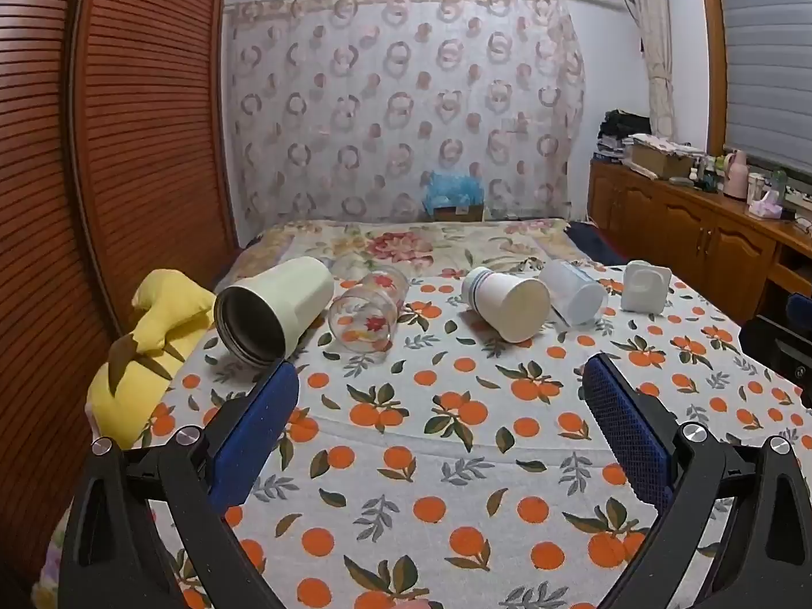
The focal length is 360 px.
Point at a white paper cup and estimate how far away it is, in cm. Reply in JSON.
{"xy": [509, 302], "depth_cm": 34.2}
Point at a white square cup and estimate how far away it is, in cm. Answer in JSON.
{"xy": [646, 285], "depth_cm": 40.1}
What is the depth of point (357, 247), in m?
1.346
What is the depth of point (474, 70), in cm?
199.4
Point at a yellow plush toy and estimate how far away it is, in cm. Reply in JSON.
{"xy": [148, 352], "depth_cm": 40.6}
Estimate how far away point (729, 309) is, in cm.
112.5
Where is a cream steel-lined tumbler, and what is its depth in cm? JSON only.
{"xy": [271, 309], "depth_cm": 28.4}
